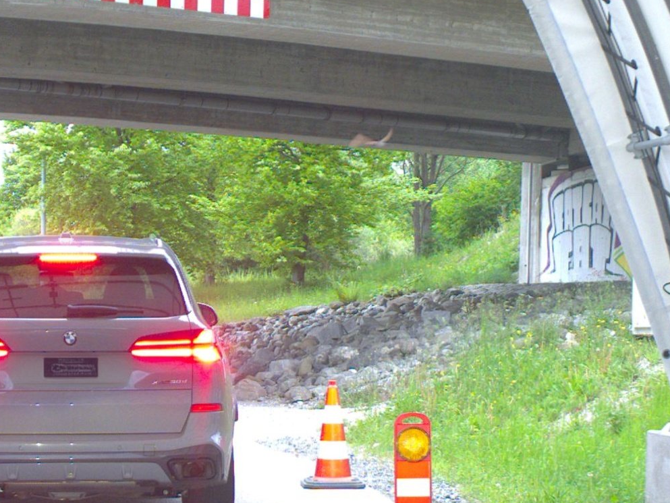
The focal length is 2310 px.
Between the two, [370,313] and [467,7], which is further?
[370,313]

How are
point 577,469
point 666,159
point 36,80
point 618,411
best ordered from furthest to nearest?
1. point 36,80
2. point 618,411
3. point 577,469
4. point 666,159

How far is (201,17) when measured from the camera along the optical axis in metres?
28.8

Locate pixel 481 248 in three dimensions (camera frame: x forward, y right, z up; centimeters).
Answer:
(5548, 350, 7)

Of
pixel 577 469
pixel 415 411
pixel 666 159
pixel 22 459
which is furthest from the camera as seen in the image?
pixel 415 411

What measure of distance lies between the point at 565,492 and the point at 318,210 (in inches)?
1420

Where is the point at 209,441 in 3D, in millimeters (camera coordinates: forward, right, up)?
(12704, -691, -1039)

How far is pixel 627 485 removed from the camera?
53.6 feet

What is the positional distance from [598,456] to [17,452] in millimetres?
7098

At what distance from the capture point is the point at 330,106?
41.9m

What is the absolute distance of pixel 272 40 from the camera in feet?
117

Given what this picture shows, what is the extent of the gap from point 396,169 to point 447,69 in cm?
1569

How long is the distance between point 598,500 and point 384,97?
21.3 meters

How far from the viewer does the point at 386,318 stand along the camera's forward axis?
39.8 meters

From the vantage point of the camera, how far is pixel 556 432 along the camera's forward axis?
19.6 meters

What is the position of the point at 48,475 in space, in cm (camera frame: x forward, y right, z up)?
(1250, -156, -121)

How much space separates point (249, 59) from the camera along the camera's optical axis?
35.2 metres

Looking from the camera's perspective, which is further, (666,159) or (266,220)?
(266,220)

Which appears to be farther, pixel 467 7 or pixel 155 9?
pixel 467 7

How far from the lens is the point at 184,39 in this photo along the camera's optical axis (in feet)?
113

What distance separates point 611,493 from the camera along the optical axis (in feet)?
54.9

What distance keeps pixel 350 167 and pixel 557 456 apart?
34260mm

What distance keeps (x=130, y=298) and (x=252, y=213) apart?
40057 mm
